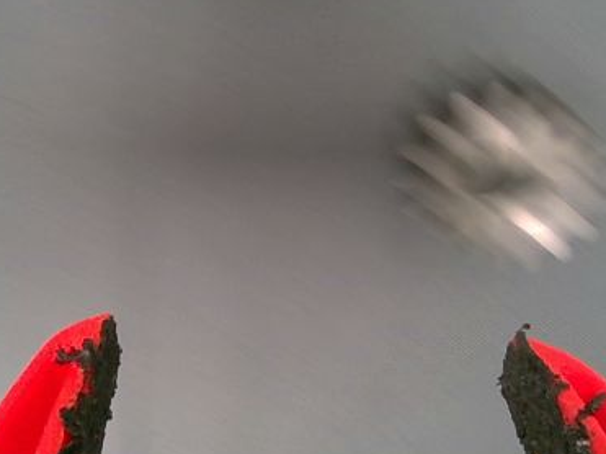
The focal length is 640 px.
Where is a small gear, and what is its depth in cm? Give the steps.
Location: (513, 172)
Edges: (461, 234), (562, 105)
Size in the image = sqrt((562 - 461)**2 + (234 - 105)**2) = 164 px
Actual size ~ 4.5 cm
Depth = focal length * actual size / size in the image = 640 * 4.5 / 164 = 17.6 cm
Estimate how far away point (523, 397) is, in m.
0.089
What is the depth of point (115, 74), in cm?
16.6
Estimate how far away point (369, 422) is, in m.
0.235
